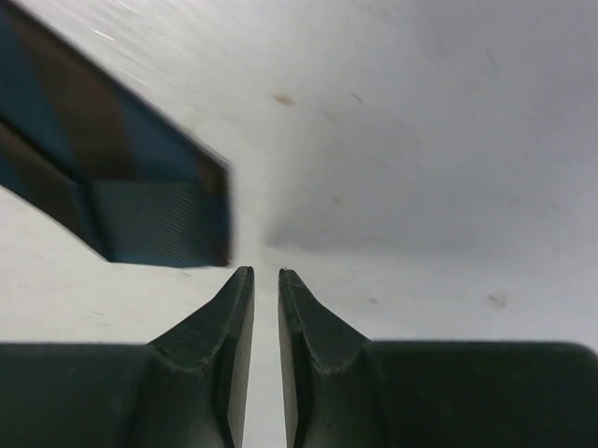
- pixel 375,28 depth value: 10.1 cm
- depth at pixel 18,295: 20.1 cm
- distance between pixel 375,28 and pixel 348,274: 10.1 cm
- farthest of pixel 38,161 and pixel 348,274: Pixel 348,274
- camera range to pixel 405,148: 12.6 cm
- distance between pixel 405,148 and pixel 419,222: 3.4 cm
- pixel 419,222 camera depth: 14.9 cm
